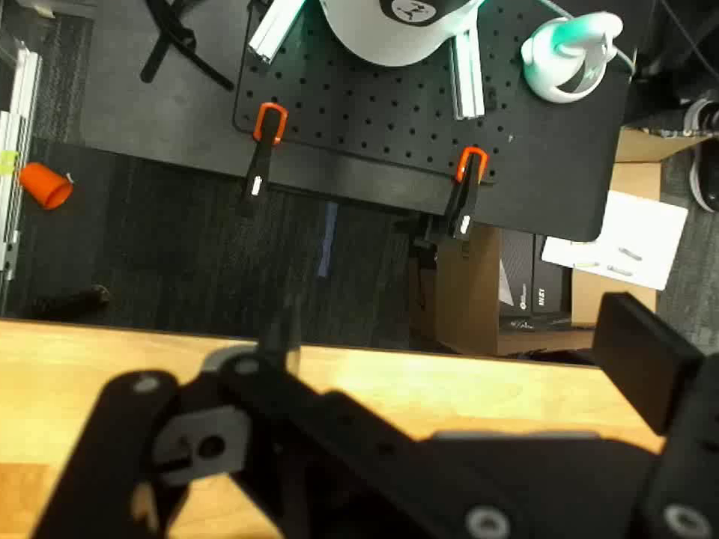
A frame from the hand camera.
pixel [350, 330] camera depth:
1.466 m
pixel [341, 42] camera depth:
0.605 m
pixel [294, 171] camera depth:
0.626 m
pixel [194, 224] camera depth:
1.366 m
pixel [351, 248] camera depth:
1.454 m
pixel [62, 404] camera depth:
0.583 m
